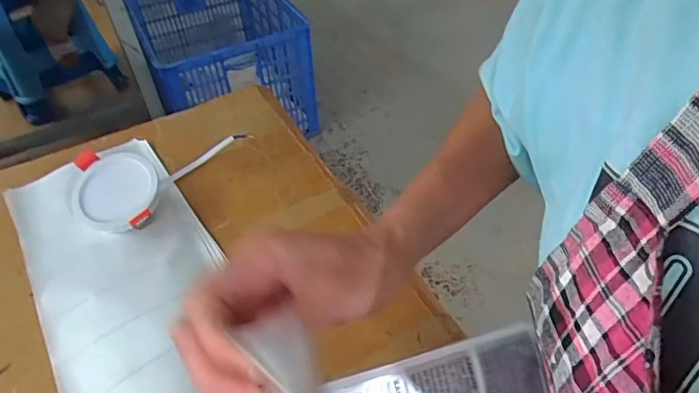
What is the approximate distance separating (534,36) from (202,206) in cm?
31.6

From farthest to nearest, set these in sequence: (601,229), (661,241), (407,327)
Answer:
(407,327), (601,229), (661,241)

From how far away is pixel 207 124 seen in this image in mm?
564

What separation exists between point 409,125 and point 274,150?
139.6 centimetres

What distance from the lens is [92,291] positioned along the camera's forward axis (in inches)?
15.31

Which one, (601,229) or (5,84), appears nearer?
(601,229)

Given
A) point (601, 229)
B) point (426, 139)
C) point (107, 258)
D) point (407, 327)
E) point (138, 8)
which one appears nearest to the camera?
point (601, 229)

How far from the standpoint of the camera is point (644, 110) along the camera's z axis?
190 mm

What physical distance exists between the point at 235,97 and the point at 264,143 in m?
0.088

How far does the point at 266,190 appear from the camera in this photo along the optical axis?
459mm

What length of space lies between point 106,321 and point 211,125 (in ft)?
0.867

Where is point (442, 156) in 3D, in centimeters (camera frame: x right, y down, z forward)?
(5.9, -2.5, 31.9)

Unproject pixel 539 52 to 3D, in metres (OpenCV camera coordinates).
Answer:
(0.092, -0.069, 0.243)

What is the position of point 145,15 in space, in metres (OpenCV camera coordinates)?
(-0.805, -0.714, 1.985)

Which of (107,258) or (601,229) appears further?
(107,258)

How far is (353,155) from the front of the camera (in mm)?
1778

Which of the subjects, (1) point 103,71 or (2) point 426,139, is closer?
(2) point 426,139

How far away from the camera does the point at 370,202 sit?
157.9cm

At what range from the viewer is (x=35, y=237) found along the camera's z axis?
427 millimetres

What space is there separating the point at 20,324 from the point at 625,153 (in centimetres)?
41.0

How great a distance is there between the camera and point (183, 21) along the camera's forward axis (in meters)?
2.141

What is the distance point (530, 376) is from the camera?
27.6 centimetres

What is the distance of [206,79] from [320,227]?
127.9 cm
